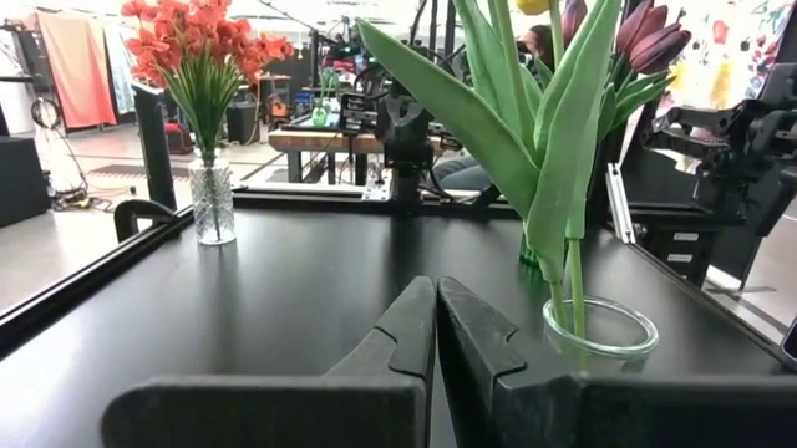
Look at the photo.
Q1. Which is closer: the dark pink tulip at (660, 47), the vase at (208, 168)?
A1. the dark pink tulip

